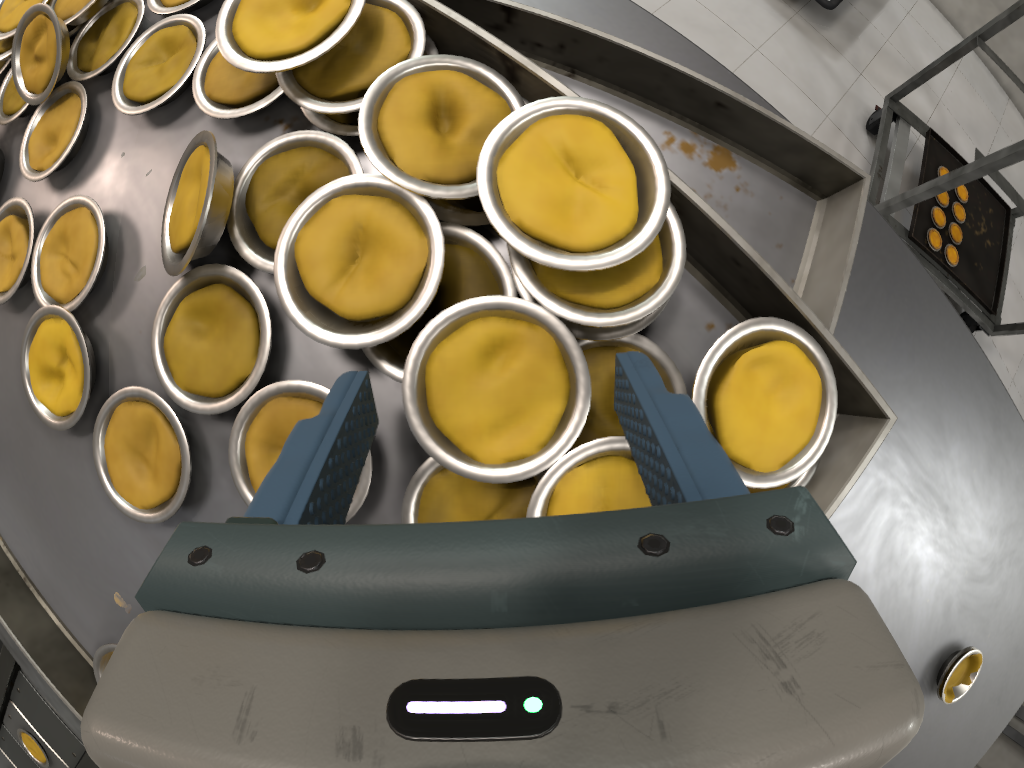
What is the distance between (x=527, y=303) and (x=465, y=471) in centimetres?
6.1

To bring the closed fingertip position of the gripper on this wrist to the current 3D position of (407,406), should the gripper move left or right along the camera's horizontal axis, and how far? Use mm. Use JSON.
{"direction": "left", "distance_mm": 30}

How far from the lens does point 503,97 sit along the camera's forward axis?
0.18 m

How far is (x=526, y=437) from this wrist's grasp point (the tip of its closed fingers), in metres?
0.02

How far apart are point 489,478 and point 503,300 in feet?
0.20

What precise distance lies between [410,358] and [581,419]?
6.2 centimetres

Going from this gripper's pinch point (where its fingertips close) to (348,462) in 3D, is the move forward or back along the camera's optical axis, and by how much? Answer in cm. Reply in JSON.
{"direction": "back", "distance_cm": 3.1}

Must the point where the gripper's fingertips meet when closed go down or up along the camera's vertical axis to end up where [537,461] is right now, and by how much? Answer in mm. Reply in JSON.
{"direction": "down", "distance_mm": 25}

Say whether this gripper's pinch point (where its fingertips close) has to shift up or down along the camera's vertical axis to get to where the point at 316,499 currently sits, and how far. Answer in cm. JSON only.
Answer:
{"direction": "down", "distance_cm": 2.4}

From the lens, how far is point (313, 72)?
0.564 ft

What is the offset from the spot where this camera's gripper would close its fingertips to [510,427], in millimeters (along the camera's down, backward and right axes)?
(13, -12, 6)

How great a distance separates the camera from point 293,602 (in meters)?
0.06

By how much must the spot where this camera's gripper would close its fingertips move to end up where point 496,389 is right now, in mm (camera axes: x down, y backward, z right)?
(0, -9, 1)

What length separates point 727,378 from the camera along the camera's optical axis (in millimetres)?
175

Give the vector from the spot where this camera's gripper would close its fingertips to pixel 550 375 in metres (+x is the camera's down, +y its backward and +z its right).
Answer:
(-0.004, -0.010, 0.019)

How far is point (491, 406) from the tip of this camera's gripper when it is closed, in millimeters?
11

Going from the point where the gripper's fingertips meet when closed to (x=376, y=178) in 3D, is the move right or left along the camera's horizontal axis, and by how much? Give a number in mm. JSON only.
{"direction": "left", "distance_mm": 43}

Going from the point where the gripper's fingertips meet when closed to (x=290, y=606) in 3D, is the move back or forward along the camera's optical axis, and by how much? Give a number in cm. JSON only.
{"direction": "back", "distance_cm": 10.2}

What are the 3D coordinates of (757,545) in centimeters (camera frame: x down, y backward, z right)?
(2.3, -6.6, 3.6)

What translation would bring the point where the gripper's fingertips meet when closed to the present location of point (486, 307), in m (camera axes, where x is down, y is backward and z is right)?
(-0.027, -0.008, -0.003)
